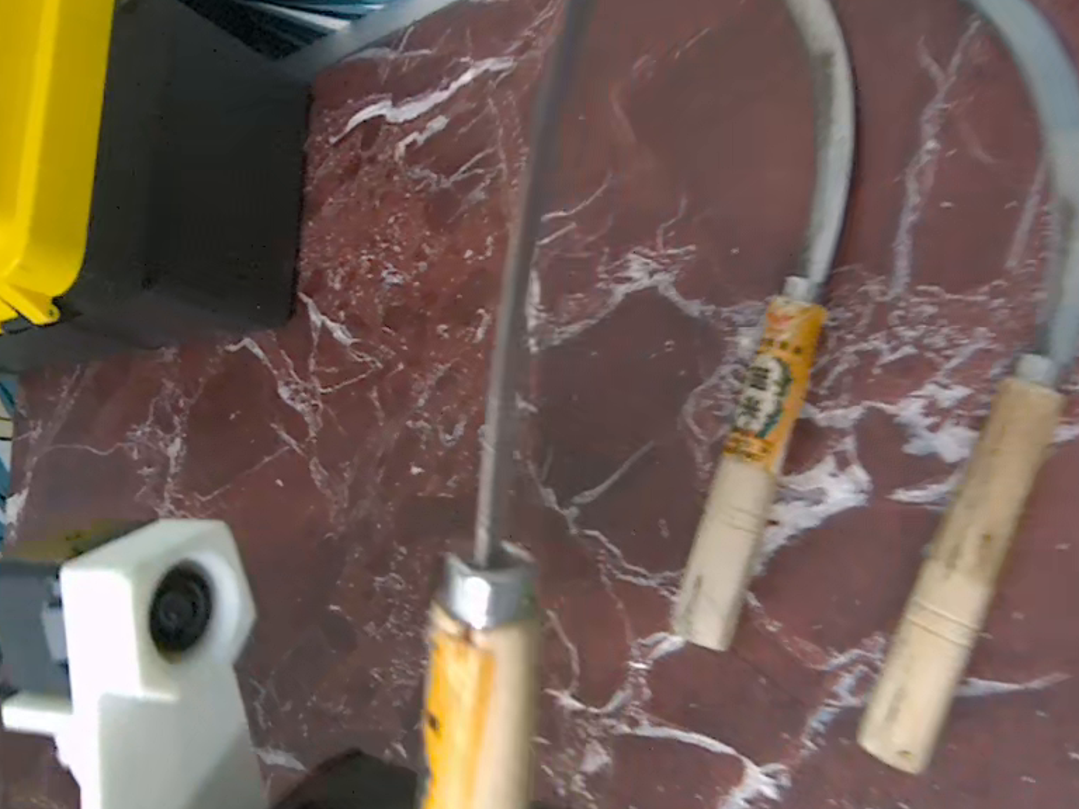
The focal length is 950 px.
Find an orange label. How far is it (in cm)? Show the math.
Location: (776, 378)
Edge pixels: (752, 460), (799, 302)
Span in pixels = √((799 − 752)² + (460 − 302)²) = 165 px
Actual span ≈ 5.9 cm
Distance = focal length × actual span / span in pixels = 950 × 5.9 / 165 = 34.0 cm
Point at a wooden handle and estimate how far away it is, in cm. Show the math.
Location: (972, 542)
Edge pixels: (887, 762), (1033, 382)
Span in pixels = √((1033 − 887)² + (762 − 382)²) = 407 px
Actual span ≈ 12.7 cm
Distance = focal length × actual span / span in pixels = 950 × 12.7 / 407 = 29.6 cm
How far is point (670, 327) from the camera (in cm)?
41.2
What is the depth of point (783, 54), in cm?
40.3
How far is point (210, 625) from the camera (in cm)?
22.0
